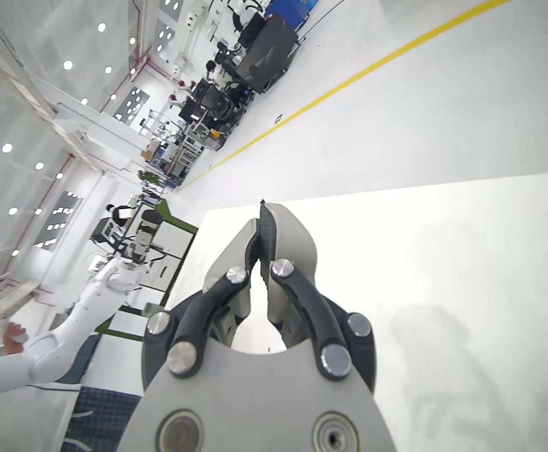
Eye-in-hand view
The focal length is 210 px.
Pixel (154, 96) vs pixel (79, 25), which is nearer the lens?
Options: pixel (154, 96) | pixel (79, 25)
pixel (79, 25)
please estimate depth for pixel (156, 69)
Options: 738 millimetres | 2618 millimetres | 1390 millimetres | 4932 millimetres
4932 millimetres
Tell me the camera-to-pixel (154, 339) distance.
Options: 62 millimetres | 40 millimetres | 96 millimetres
62 millimetres
